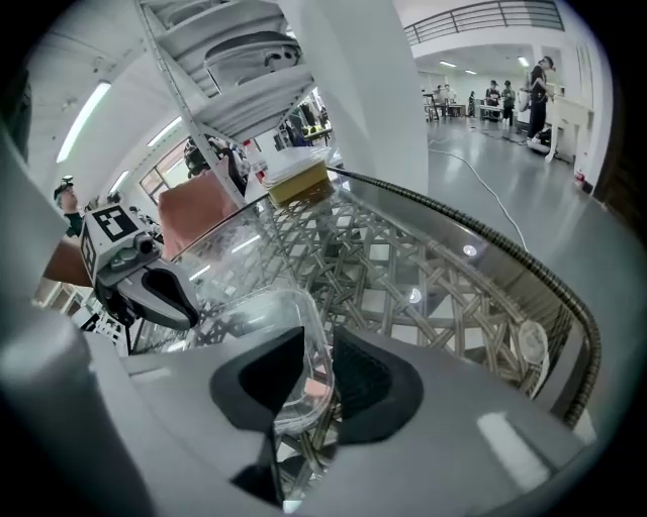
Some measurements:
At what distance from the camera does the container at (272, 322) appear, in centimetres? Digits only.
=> 15.3
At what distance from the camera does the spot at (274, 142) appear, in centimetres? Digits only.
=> 364.5
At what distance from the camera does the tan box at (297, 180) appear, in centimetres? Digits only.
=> 32.9
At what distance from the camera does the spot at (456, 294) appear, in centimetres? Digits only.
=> 10.0
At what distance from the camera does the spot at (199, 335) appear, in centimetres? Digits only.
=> 16.6
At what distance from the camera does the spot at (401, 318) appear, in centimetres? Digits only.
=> 10.9
